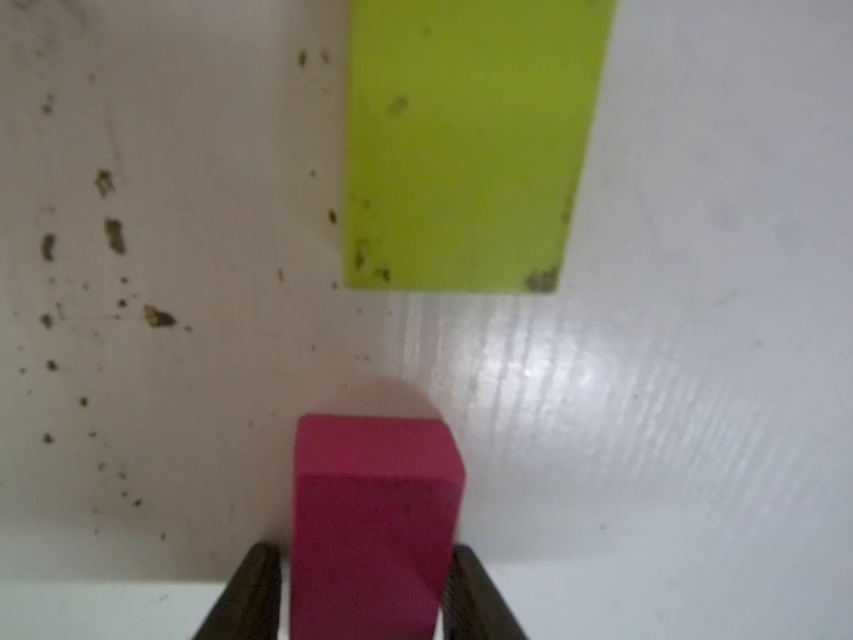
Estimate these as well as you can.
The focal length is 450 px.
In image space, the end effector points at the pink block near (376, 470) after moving up.
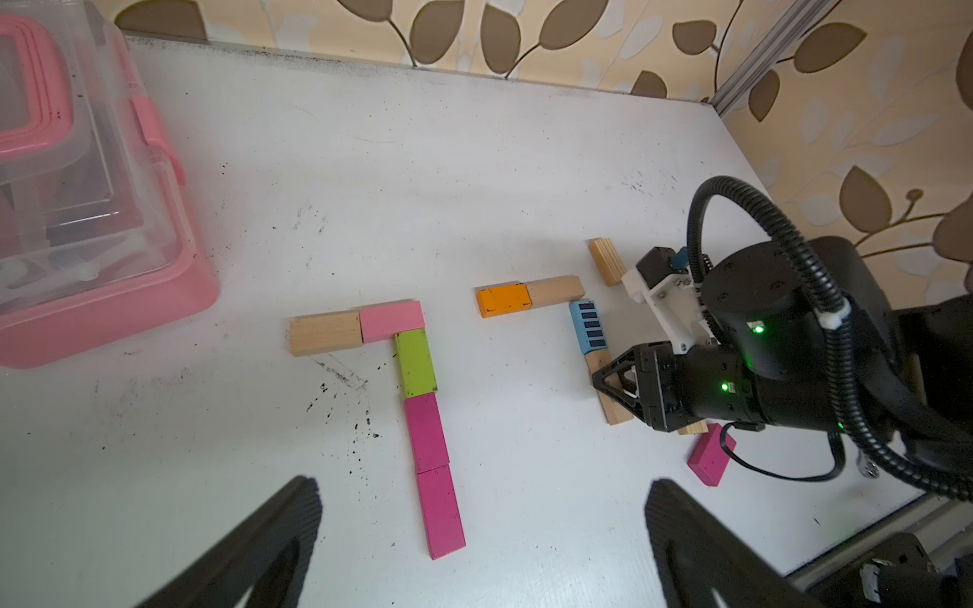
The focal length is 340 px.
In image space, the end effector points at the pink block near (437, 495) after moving down.
